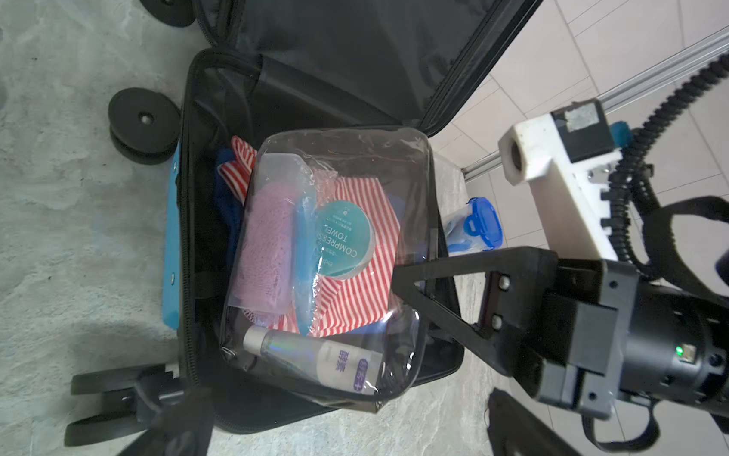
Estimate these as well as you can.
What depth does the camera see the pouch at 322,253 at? approx. 200 mm
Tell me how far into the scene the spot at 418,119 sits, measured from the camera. approx. 468 mm
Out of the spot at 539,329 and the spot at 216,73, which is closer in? the spot at 539,329
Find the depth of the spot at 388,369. approx. 183 mm
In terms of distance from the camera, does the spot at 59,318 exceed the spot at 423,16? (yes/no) no
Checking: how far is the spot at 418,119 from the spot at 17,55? approx. 452 mm
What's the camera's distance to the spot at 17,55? approx. 249 mm
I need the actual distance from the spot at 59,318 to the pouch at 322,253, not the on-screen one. approx. 220 mm
